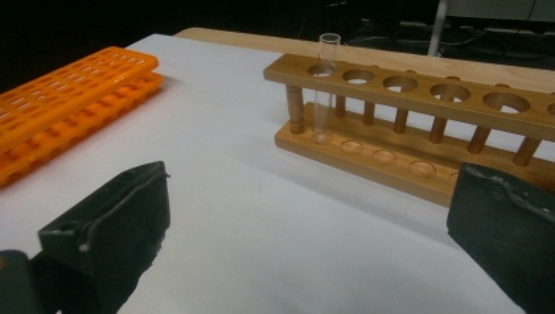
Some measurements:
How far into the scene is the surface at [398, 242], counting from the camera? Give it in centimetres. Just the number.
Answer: 20.1
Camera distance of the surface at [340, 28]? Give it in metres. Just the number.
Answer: 1.809
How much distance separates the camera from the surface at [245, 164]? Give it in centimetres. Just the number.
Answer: 28.1
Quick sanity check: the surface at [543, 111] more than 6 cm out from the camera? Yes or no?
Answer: Yes
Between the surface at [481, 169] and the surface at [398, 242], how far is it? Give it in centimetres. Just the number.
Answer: 14.1
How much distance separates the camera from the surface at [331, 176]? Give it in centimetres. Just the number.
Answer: 25.5
